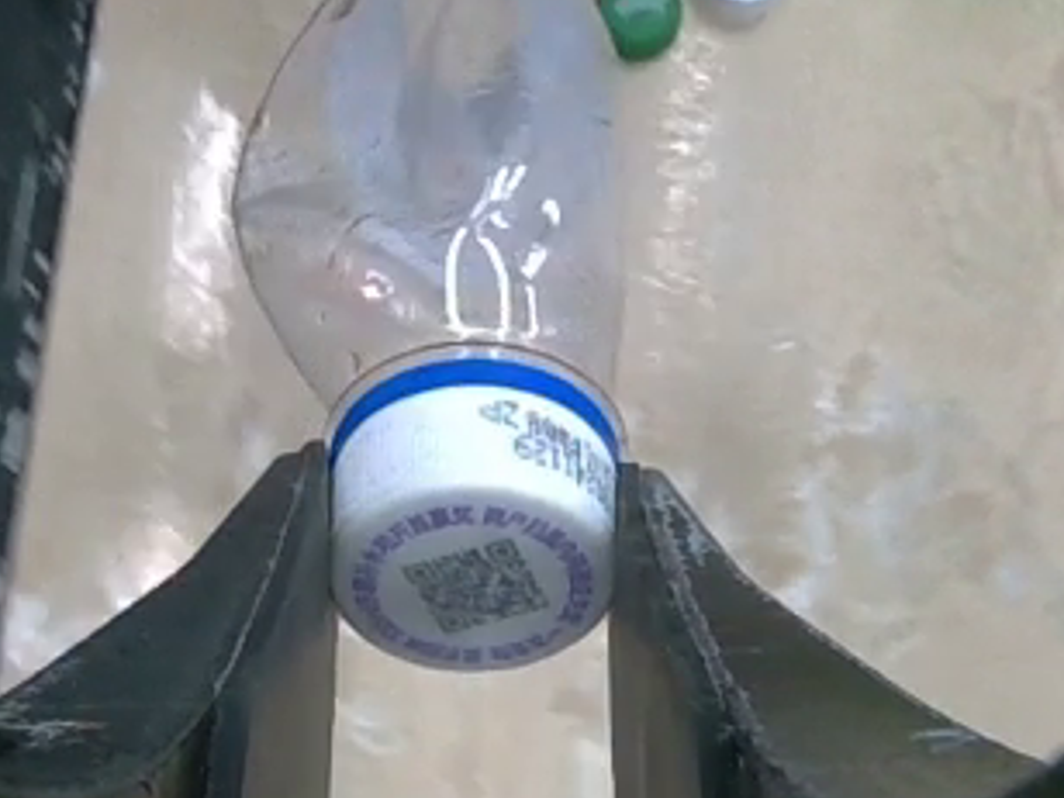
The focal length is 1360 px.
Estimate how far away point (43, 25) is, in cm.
45.4
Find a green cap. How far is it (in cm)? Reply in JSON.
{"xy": [644, 8], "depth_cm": 45.1}
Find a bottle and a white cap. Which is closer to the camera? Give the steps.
Bottle: at (430, 157), depth: about 15.6 cm
White cap: at (475, 464), depth: about 13.2 cm
Depths: 13.2 < 15.6
Answer: white cap
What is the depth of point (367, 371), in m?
0.144
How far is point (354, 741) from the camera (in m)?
0.076
